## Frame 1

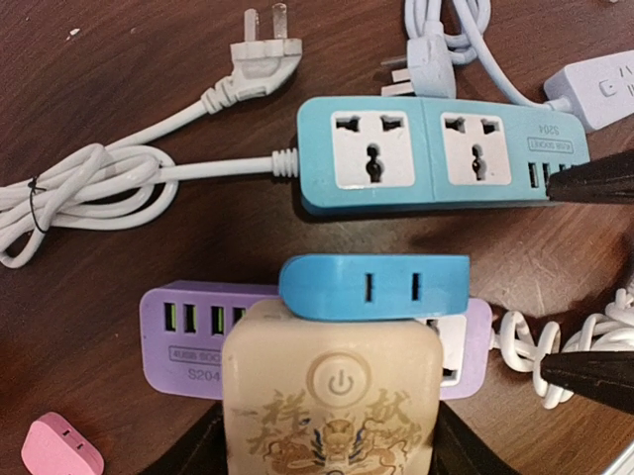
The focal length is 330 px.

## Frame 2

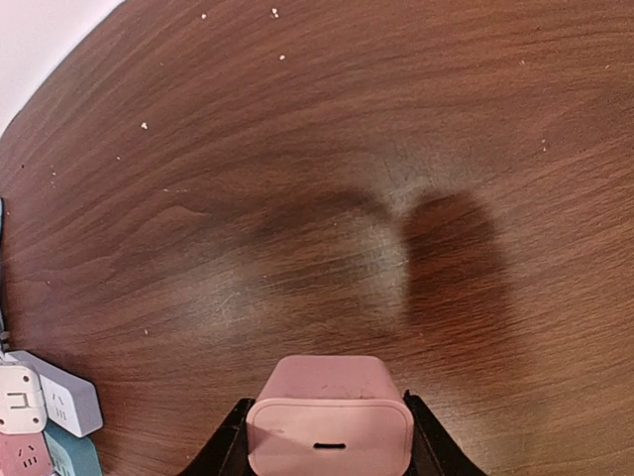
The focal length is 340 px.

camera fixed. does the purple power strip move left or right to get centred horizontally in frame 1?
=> right
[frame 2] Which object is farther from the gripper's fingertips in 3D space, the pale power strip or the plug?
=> the plug
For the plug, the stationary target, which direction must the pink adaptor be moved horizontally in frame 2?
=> left
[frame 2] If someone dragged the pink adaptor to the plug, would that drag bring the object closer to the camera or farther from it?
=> farther
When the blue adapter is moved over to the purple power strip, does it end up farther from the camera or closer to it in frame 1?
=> farther
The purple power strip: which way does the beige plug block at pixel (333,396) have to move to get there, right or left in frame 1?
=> left
